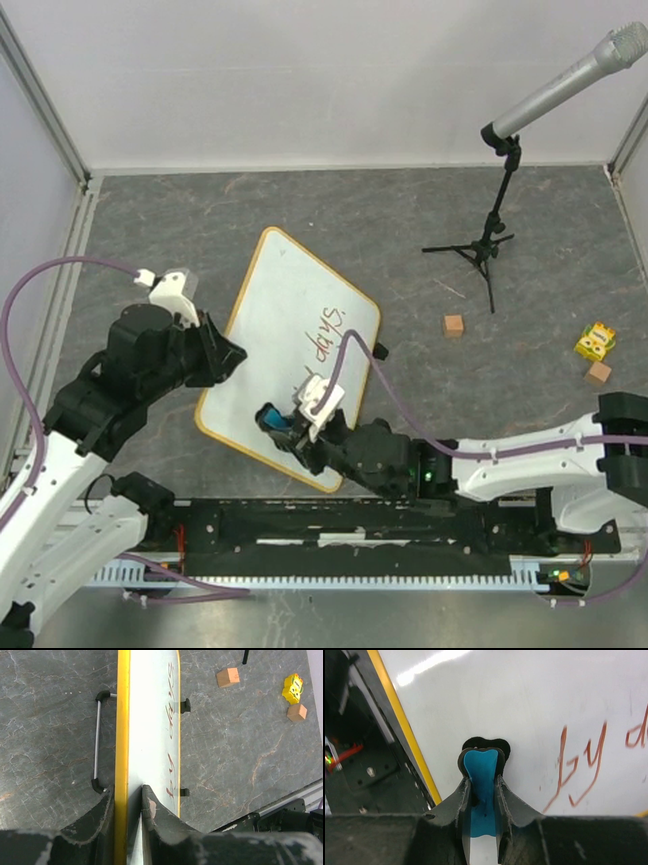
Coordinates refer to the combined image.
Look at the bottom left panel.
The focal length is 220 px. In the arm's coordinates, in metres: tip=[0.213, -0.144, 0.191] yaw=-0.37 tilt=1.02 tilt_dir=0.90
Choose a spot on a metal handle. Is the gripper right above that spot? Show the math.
Metal handle: at (97, 737)
Going straight down, the gripper lands at: (75, 784)
Gap right in the picture: about 0.033 m
Gap up in the picture: about 0.071 m
Picture right, in the arm's axes = (cos(yaw), sin(yaw)) = (cos(-0.37), sin(-0.37)) = (0.932, -0.362)
Picture up, in the arm's axes = (-sin(yaw), cos(yaw)) = (0.362, 0.932)
Move = gap right * picture right + gap up * picture up = 0.033 * (0.932, -0.362) + 0.071 * (0.362, 0.932) = (0.056, 0.054) m
Target = tip + move = (0.213, -0.144) + (0.056, 0.054) = (0.269, -0.090) m
Distance to move = sqrt(0.056^2 + 0.054^2) = 0.078 m
Lined up (within 0.02 m)? 0.078 >= 0.02, so no
